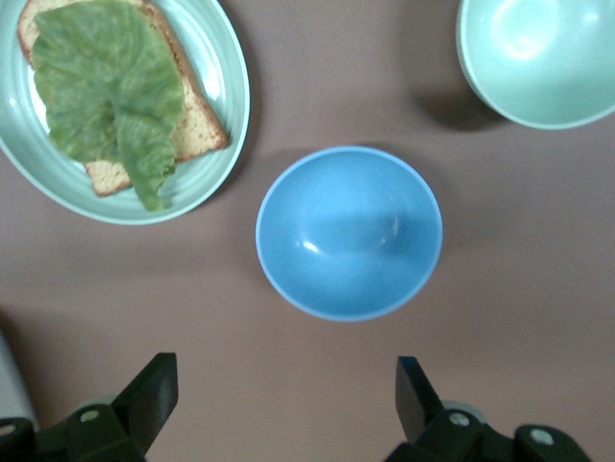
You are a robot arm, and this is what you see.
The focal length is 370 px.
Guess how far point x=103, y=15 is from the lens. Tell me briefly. That's 24.9 centimetres.
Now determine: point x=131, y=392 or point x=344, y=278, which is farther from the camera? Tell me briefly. Point x=344, y=278, it's more distant.
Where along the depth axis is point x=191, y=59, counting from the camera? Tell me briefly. I'd say 27.9 centimetres.
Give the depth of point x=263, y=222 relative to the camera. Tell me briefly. About 27.5 centimetres from the camera.
